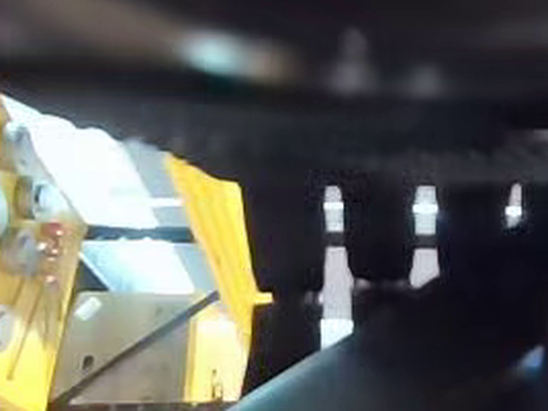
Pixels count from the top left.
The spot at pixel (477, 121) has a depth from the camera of 0.053 m.
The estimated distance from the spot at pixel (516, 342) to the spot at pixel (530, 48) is 0.036 m.
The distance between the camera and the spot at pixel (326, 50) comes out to 0.052 m.
